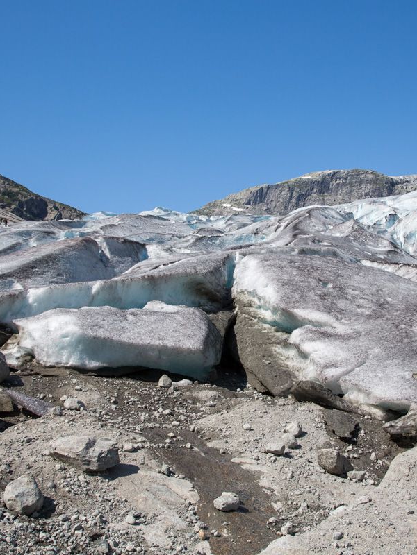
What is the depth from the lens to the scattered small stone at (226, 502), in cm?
472.7
